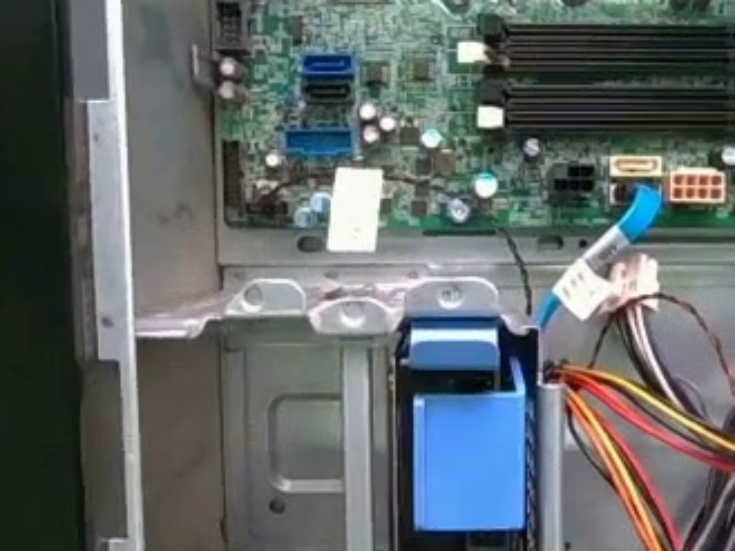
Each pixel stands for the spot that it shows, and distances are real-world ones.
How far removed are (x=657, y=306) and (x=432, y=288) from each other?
158 millimetres

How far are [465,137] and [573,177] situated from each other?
0.039 meters

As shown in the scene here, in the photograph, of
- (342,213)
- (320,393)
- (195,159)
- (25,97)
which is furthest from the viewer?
(320,393)

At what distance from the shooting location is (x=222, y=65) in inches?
11.63

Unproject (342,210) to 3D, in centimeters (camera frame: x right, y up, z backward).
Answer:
(-0.6, 1.7, -24.5)

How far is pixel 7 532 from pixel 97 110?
0.074 m

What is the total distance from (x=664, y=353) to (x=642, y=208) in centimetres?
7.9

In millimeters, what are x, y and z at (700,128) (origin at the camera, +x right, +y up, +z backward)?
(111, 50, -288)

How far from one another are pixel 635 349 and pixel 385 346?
0.144 meters

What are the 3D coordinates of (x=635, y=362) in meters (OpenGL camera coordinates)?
(0.090, -0.029, -0.289)

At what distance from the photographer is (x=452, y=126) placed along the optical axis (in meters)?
0.300

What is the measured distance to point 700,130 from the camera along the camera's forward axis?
0.288 m

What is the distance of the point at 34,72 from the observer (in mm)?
153

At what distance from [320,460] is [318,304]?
6.70 inches

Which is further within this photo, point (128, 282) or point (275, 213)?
point (275, 213)

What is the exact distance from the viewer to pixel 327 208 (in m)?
0.298

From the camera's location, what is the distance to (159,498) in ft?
0.806

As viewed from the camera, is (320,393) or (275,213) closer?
(275,213)

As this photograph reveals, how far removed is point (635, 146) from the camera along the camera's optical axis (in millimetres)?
295

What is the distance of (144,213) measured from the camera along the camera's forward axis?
0.786 ft

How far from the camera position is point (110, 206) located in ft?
0.521

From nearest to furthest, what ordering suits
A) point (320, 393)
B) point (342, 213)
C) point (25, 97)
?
point (25, 97), point (342, 213), point (320, 393)

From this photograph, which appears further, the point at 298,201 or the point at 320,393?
the point at 320,393
